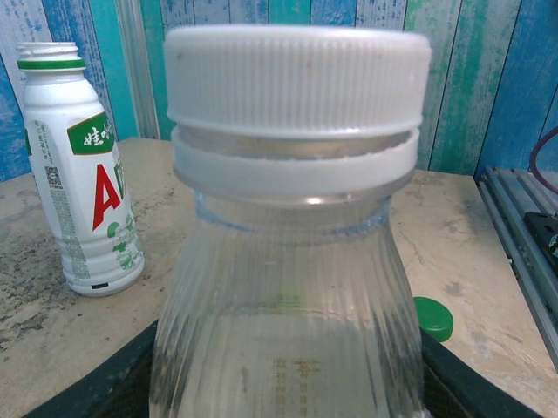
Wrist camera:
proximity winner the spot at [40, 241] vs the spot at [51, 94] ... The spot at [51, 94]
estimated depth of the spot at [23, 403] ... 208mm
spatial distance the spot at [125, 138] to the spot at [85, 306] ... 584mm
